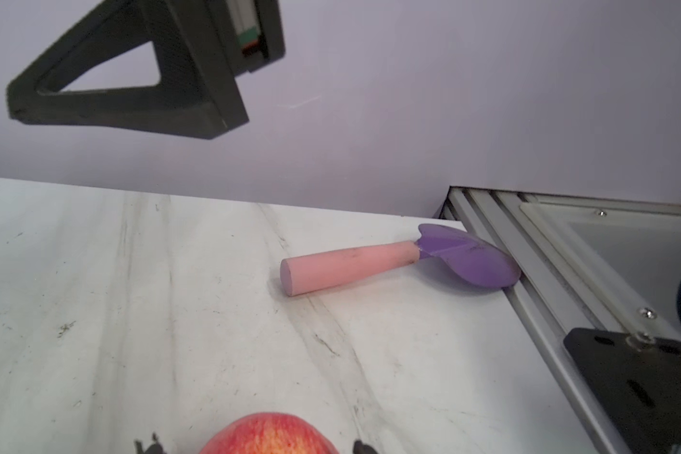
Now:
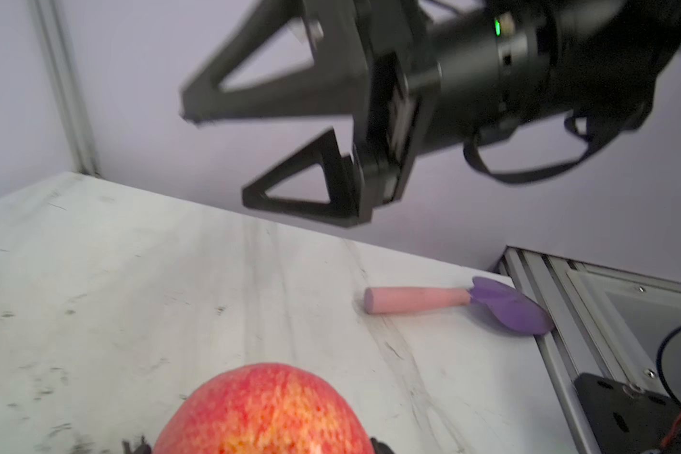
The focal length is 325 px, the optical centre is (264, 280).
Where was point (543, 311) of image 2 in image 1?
[506, 255]
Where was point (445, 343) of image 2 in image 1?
[395, 319]
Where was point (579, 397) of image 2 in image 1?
[578, 366]
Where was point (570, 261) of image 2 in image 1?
[520, 194]
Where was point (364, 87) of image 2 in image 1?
moved
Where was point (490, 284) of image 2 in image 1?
[440, 231]
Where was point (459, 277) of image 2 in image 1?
[402, 227]
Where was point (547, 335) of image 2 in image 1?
[517, 285]
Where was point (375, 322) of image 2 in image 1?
[298, 307]
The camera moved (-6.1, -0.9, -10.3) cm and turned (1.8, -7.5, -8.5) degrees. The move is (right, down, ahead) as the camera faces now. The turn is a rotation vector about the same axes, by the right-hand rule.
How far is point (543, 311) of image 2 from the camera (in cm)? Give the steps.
Same point in image 1: (506, 255)
Lens distortion: small
With the camera's turn undone = (506, 255) rotated by (-1.8, 7.5, 8.5) degrees = (580, 307)
Disparity in x = 580 - 543 = 37 px
Pixels from centre = 580 - 264 = 316 px
Depth = (focal length * move right - pixels from centre * move ahead) / disparity = (325 * (-6.1) - 316 * (-10.3)) / 37 = (-1982.5 - (-3254.8)) / 37 = 1272.3 / 37 = 34.4 cm
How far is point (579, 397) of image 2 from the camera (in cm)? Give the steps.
Same point in image 1: (578, 366)
Lens distortion: small
With the camera's turn undone = (578, 366) rotated by (-1.8, 7.5, 8.5) degrees = (656, 448)
Disparity in x = 656 - 579 = 77 px
Pixels from centre = 656 - 264 = 392 px
Depth = (focal length * move right - pixels from centre * move ahead) / disparity = (325 * (-6.1) - 392 * (-10.3)) / 77 = (-1982.5 - (-4037.6)) / 77 = 2055.1 / 77 = 26.7 cm
